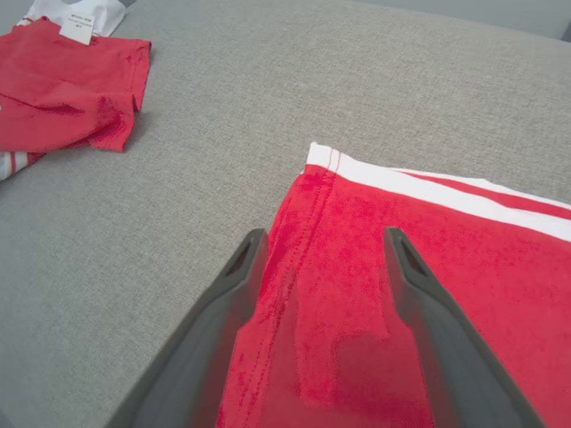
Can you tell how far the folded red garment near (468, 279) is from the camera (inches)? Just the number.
5.1

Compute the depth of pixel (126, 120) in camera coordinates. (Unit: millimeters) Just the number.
266

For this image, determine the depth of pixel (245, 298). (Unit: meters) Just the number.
0.084

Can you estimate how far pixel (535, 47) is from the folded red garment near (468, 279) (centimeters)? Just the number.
22.8

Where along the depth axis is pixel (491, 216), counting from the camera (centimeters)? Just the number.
13.8

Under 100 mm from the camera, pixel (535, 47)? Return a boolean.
false

